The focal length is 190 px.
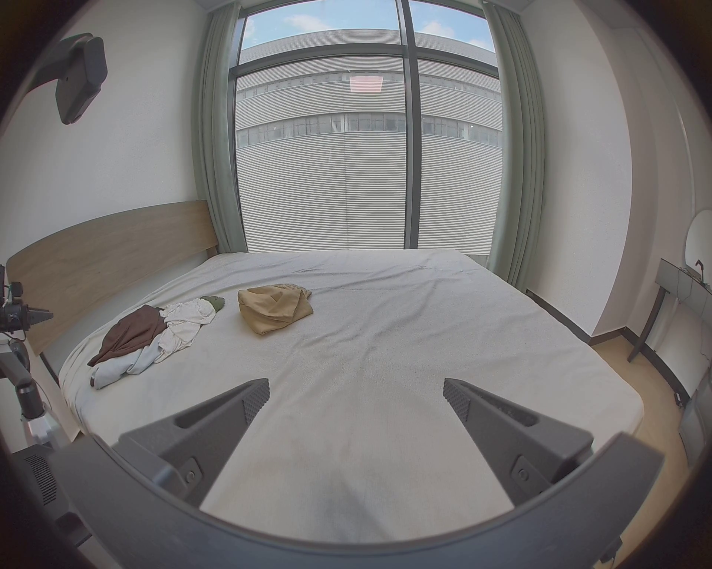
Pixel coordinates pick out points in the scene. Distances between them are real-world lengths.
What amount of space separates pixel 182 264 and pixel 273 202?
82.6 cm

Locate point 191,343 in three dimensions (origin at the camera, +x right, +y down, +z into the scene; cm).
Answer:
(-50.9, 18.1, 47.1)

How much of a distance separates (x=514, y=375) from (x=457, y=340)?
0.560 ft

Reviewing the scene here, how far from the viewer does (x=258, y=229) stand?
4.801ft

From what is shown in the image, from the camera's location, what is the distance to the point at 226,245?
139.7 cm

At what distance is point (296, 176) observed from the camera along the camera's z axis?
131.6 centimetres

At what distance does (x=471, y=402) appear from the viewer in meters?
0.069

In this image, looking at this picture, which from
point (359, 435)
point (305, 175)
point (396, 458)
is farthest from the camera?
point (305, 175)

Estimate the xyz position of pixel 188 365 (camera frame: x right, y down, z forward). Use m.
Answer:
(-0.455, 0.217, 0.395)

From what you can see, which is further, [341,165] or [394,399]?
[341,165]

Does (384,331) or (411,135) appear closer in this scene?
(384,331)

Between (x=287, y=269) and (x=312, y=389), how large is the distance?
2.524 feet

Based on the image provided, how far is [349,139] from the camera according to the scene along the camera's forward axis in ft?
3.961

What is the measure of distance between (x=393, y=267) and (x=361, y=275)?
200 mm

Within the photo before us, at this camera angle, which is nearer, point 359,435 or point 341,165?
point 359,435

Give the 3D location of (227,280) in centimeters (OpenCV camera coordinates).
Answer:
(-65.8, -2.2, 88.1)

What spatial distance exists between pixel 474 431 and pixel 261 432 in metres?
0.362

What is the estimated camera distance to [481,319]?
1.809ft

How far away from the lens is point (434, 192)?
125.8 centimetres

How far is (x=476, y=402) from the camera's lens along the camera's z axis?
0.214ft

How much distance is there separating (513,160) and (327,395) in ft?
5.756

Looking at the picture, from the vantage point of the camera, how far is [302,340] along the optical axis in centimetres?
50.3

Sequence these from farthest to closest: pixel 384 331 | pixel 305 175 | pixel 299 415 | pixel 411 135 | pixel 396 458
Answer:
pixel 305 175 → pixel 411 135 → pixel 384 331 → pixel 299 415 → pixel 396 458
